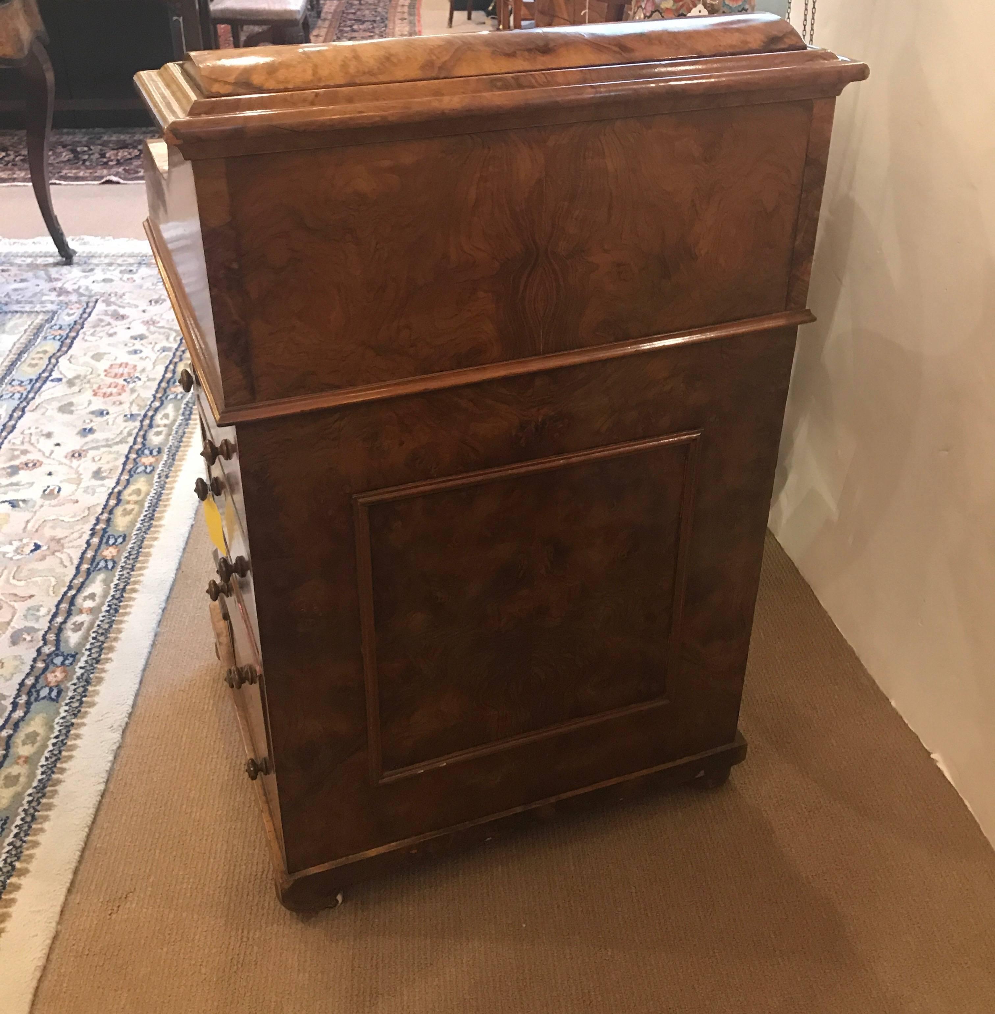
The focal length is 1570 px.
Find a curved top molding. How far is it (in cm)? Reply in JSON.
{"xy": [481, 55], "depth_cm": 131.5}
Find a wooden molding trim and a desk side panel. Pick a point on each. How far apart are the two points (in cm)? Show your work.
Wooden molding trim: pixel (508, 105), depth ≈ 127.9 cm
Desk side panel: pixel (501, 243), depth ≈ 135.5 cm
Difference across the image ≈ 10.0 cm
Depth difference = 135.5 - 127.9 = 7.6 cm
Straight-line distance = √(difference across the image² + depth difference²) = √(10.0² + 7.6²) = 12.6 cm
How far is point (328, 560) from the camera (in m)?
1.456
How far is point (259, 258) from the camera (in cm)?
127.8
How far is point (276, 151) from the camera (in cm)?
123.9
